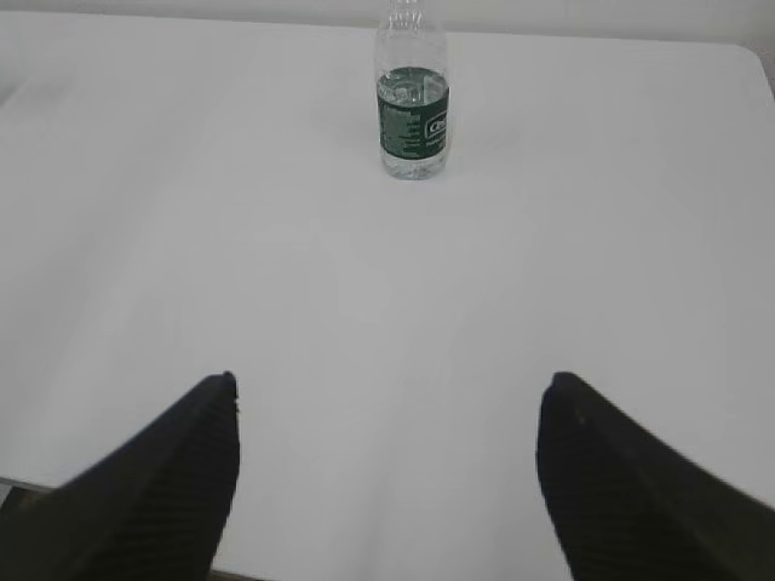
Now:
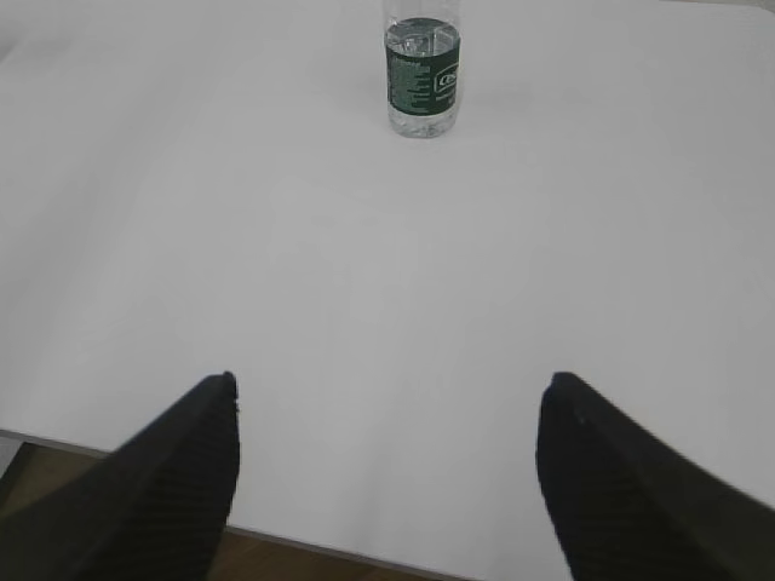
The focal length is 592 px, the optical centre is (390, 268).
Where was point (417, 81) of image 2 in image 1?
[408, 128]
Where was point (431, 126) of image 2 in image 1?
[423, 168]
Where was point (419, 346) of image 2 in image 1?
[414, 392]
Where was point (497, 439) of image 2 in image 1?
[491, 486]
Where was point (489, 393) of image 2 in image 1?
[483, 439]
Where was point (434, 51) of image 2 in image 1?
[424, 100]
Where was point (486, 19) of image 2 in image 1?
[474, 61]
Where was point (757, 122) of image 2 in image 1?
[738, 162]
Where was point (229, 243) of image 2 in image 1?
[227, 289]
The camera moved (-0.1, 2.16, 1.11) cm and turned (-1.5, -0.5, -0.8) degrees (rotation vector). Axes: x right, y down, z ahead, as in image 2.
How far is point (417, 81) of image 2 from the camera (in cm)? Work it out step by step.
In image 1: (408, 128)
Lens distortion: small
Without the rotation = (408, 128) rotated by (1.5, 0.5, 0.8) degrees = (415, 112)
Shift in y = 112 - 81 = 31 px
Pixels from centre = 112 - 268 = -156 px
Depth = (focal length × move down - pixels from centre × move ahead) / shift = (592 × 2.16 - (-156) × 1.11) / 31 = (1278.72 - (-173.16)) / 31 = 1451.88 / 31 = 46.8 cm
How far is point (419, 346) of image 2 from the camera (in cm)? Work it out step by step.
In image 1: (414, 392)
Lens distortion: small
Without the rotation = (414, 392) rotated by (1.5, 0.5, 0.8) degrees = (417, 376)
Shift in y = 376 - 346 = 30 px
Pixels from centre = 376 - 268 = 108 px
Depth = (focal length × move down - pixels from centre × move ahead) / shift = (592 × 2.16 - 108 × 1.11) / 30 = (1278.72 - 119.88) / 30 = 1158.84 / 30 = 38.6 cm
